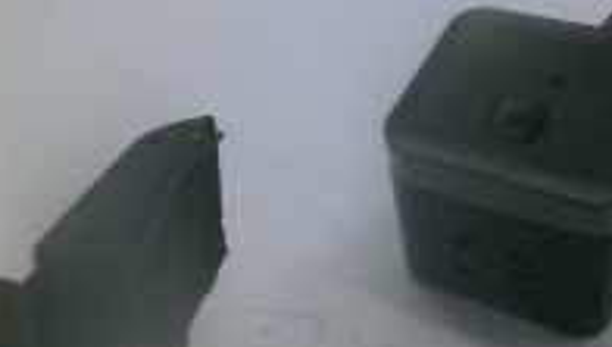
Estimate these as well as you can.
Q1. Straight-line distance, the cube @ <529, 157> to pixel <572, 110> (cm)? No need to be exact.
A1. About 2 centimetres apart.

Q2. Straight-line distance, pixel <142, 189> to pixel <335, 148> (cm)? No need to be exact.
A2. About 16 centimetres apart.

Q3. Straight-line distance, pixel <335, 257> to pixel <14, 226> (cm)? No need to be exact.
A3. About 11 centimetres apart.

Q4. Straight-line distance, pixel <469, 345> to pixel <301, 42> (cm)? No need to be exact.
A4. About 15 centimetres apart.

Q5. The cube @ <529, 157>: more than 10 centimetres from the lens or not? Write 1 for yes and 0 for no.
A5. 1

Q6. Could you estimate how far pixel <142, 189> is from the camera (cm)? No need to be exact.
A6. 8 centimetres, roughly.

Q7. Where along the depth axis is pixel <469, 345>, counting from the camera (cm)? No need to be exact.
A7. Estimated at 18 centimetres.

